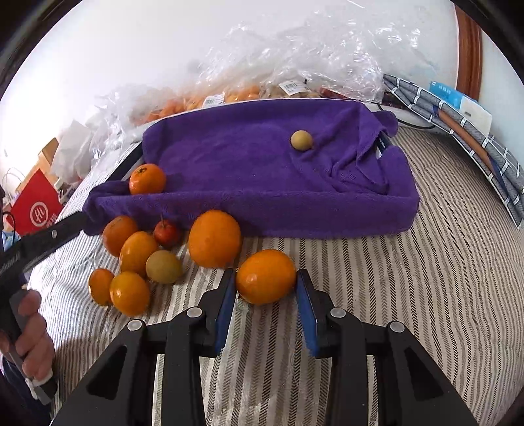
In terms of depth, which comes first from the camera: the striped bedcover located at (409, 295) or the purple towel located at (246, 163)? The striped bedcover.
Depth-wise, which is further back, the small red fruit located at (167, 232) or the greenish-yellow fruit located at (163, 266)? The small red fruit.
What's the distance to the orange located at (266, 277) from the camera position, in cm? 10.4 centimetres.
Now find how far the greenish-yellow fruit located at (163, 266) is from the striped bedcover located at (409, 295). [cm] 17.2 centimetres.
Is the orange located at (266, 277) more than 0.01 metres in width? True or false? True.
